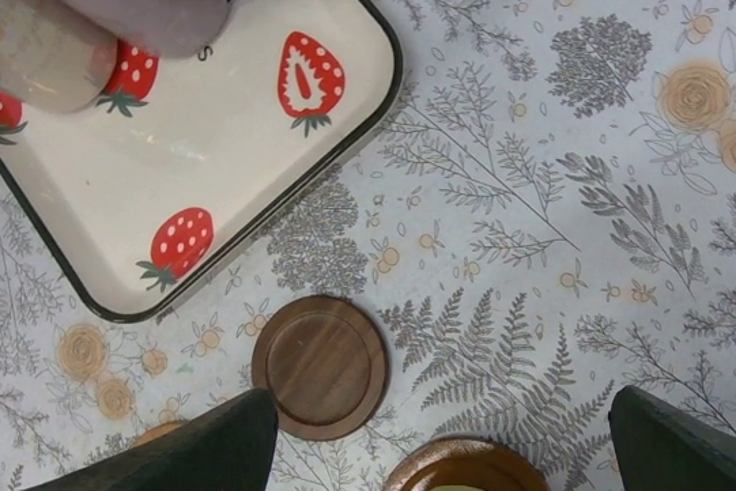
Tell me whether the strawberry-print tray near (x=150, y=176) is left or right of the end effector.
left
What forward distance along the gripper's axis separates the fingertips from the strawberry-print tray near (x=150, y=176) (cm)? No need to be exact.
25
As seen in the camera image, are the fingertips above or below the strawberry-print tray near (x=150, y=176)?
below
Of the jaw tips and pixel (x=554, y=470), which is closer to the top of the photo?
the jaw tips
